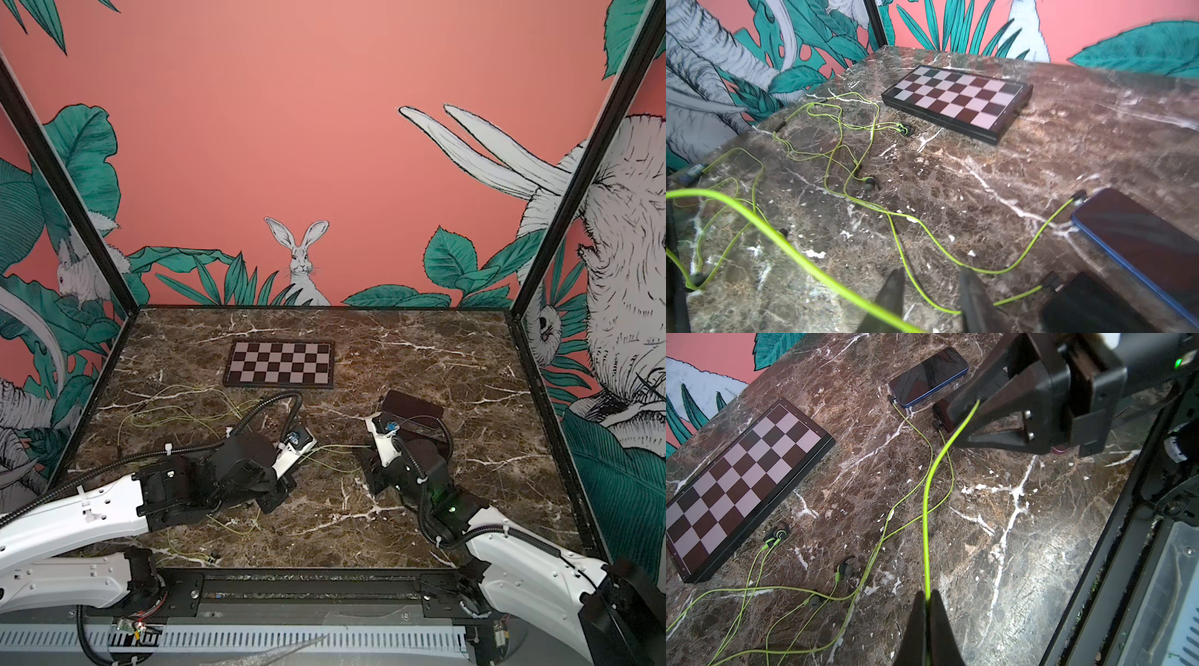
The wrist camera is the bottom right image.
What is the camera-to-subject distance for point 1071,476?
271 mm

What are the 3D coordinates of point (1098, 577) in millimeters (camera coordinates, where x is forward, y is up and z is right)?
(229, -96, 209)

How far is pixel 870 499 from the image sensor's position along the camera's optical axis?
29.7 centimetres

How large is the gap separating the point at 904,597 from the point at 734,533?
27.0cm

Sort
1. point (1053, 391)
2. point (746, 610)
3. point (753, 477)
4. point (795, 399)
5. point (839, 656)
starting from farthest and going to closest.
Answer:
point (795, 399) → point (753, 477) → point (746, 610) → point (839, 656) → point (1053, 391)

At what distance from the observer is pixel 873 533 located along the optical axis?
0.914 ft

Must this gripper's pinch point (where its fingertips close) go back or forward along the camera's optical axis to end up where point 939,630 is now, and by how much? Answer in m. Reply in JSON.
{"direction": "back", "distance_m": 0.027}

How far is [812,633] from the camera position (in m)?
0.245

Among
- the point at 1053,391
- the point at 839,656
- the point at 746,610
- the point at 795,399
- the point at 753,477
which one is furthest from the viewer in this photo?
the point at 795,399

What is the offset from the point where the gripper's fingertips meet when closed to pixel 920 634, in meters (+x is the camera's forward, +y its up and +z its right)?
(-0.028, 0.003, -0.003)

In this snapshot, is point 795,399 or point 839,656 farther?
point 795,399

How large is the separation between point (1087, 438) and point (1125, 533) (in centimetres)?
20.9

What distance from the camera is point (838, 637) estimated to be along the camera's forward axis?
238mm

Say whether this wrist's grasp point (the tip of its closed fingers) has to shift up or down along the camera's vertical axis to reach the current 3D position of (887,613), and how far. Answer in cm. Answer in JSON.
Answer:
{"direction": "down", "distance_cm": 9.4}

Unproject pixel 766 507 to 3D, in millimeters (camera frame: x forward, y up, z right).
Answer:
(297, -20, -256)

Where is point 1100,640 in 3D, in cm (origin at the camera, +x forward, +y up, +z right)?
(21.0, -15.4, 19.3)

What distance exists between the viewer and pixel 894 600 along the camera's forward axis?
246mm

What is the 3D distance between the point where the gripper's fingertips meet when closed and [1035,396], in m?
0.128

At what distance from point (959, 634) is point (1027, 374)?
0.255m

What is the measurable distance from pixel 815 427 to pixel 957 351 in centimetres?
29.8

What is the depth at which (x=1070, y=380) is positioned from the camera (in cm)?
11.2

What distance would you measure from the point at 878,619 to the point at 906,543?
0.316 feet

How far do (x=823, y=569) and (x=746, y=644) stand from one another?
12.9 cm

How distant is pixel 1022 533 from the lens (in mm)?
255

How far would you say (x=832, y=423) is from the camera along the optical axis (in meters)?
0.357

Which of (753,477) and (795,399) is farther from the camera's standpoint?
(795,399)

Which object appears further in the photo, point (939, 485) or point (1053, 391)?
point (939, 485)
